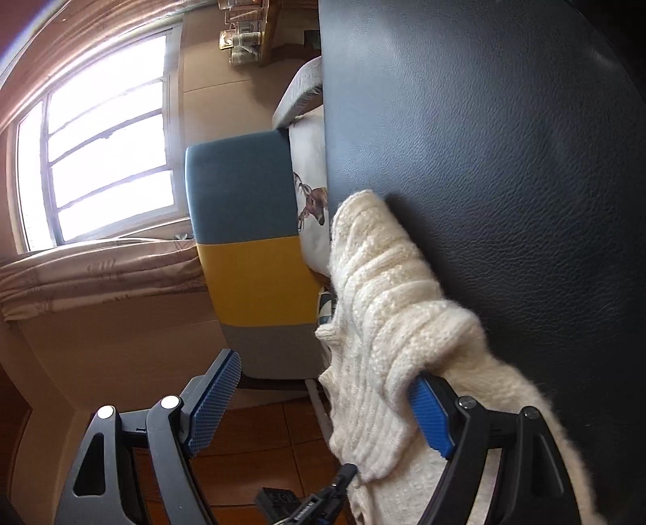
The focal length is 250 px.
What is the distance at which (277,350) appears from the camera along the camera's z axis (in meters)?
1.100

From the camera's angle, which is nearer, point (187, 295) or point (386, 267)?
point (386, 267)

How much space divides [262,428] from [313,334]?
37.95 inches

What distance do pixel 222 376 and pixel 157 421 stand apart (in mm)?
36

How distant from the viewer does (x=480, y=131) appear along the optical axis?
0.074 m

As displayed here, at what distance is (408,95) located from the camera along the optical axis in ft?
0.356

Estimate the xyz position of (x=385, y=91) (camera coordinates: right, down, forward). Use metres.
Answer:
(0.046, -0.129, 0.127)

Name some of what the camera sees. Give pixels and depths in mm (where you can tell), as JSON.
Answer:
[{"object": "black cushion", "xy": [505, 182], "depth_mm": 71}, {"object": "blown-out window", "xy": [101, 162]}]

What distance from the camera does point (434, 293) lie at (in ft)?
0.401

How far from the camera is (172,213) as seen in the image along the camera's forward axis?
3.383 feet

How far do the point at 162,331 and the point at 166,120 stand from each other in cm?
113.1

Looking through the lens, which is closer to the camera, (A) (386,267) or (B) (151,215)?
(A) (386,267)

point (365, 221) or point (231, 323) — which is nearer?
point (365, 221)

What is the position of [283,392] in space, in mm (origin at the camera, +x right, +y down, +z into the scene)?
(-244, 799, 1635)

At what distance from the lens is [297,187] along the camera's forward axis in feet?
2.222

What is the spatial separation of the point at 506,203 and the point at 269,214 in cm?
80.2

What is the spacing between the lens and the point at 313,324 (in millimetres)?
1031

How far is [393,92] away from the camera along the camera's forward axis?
0.121 meters
